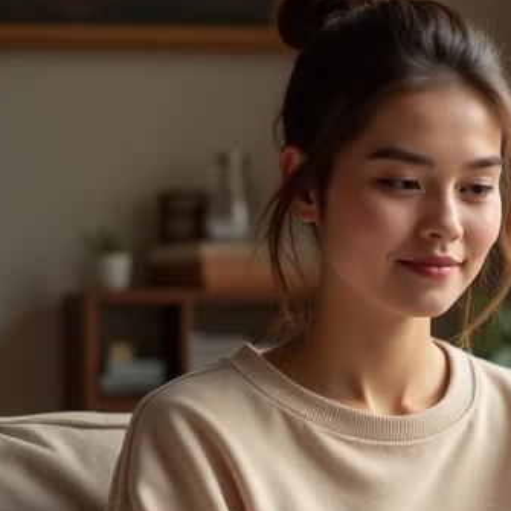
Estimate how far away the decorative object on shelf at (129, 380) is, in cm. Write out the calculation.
Edges: (100, 376), (167, 379)
Real size ≈ 14.8 cm
Apparent size = √((167 − 100)² + (379 − 376)²) = 67 px
Focal length ≈ 2150 px
Depth = focal length × real size ÷ apparent size = 2150 × 14.8 ÷ 67 = 474.9 cm
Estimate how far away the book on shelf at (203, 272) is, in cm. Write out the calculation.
Edges: (147, 269), (272, 271)
Real size ≈ 27.1 cm
Apparent size = √((272 − 147)² + (271 − 269)²) = 125 px
Depth = focal length × real size ÷ apparent size = 2150 × 27.1 ÷ 125 = 466.1 cm
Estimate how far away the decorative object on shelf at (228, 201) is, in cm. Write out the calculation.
Edges: (228, 150), (228, 242)
Real size ≈ 20.5 cm
Apparent size = 242 − 150 = 92 px
Depth = focal length × real size ÷ apparent size = 2150 × 20.5 ÷ 92 = 479.1 cm
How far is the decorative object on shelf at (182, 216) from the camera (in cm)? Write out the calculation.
Edges: (182, 187), (182, 245)
Real size ≈ 13.0 cm
Apparent size = 245 − 187 = 58 px
Depth = focal length × real size ÷ apparent size = 2150 × 13.0 ÷ 58 = 481.9 cm
